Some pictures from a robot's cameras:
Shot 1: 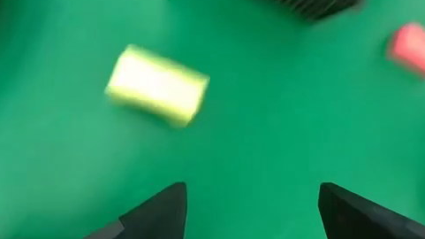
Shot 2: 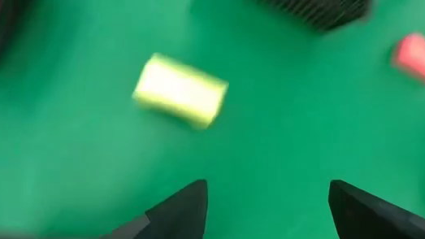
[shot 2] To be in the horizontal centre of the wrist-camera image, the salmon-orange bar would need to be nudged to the left.
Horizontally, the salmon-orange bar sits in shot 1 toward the right.
